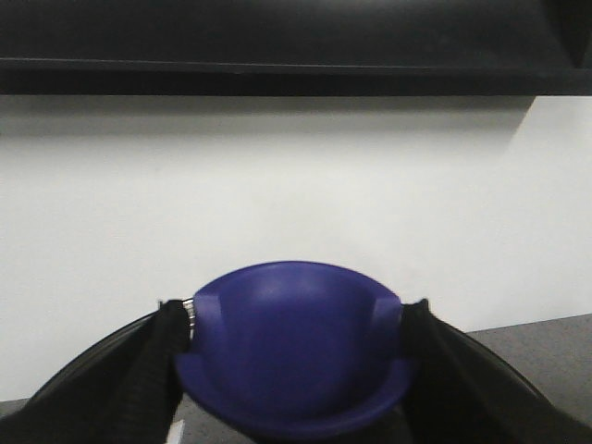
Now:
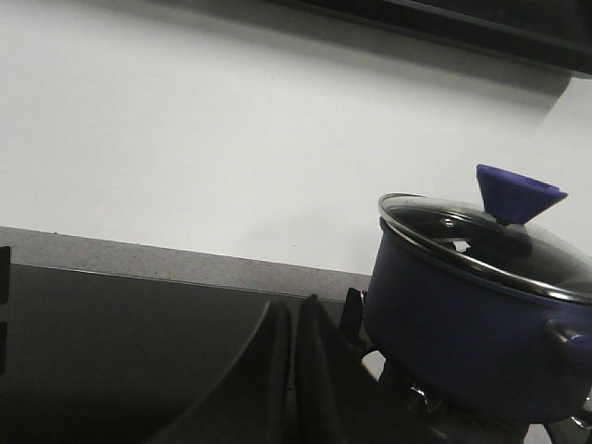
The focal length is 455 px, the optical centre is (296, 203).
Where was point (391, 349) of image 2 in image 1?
out of view
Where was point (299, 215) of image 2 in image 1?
hidden
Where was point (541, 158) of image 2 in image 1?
[513, 182]
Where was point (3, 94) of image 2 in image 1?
out of view
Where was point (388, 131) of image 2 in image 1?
[326, 197]
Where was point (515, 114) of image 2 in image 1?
[477, 141]
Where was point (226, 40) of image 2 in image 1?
[78, 140]
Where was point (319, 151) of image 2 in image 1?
[244, 240]
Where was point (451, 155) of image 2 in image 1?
[408, 205]
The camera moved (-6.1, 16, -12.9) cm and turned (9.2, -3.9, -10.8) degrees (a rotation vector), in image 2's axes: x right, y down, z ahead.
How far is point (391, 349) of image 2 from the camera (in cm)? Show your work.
Same point in image 1: out of view, so can't triangulate
Depth by eye ≈ 30.4 cm
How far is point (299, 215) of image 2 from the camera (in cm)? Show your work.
Same point in image 1: hidden, so can't triangulate
Depth by eye ≈ 57.3 cm
